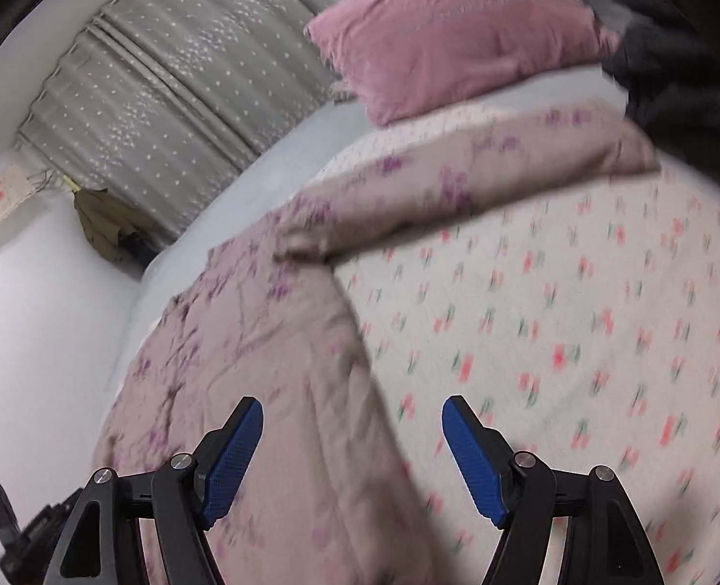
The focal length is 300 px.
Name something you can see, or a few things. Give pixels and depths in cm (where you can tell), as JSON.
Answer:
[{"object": "white wall", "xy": [27, 320]}, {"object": "white flowered sheet", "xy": [570, 320], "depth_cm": 15.3}]

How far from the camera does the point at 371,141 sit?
1.681 feet

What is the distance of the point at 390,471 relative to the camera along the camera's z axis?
0.527 feet

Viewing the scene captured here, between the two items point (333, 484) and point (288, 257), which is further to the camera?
point (288, 257)

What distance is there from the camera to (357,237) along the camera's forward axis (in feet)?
0.95

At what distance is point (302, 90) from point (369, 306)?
2.08 metres

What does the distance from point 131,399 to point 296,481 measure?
0.50 meters

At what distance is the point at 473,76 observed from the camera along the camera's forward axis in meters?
0.39

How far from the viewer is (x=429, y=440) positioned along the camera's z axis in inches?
6.62

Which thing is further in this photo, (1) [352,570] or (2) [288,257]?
(2) [288,257]

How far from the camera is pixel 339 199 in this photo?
0.30 m

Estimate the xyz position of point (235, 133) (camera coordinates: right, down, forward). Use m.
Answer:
(-0.869, -1.152, 1.793)

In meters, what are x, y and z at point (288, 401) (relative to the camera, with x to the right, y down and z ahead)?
(-0.055, 0.084, 0.218)

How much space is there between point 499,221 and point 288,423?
0.24 m

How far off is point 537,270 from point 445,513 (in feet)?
0.56

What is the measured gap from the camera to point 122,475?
31.4 centimetres

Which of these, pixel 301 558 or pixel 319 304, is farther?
pixel 319 304

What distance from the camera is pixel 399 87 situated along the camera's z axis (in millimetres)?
442
